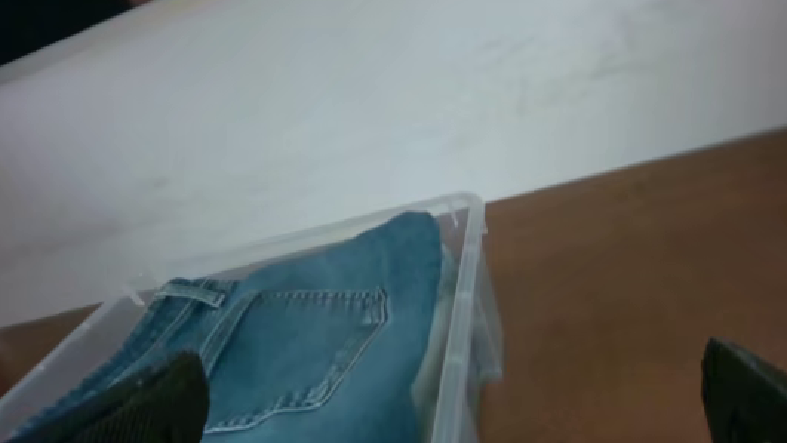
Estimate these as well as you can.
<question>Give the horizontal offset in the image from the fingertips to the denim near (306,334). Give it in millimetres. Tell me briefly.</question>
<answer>I'd say 99 millimeters to the left.</answer>
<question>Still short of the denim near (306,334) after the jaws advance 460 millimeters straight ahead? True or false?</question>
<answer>false</answer>
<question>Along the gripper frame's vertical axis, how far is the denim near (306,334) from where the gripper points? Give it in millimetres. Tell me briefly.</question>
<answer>Shift 173 millimeters down.</answer>
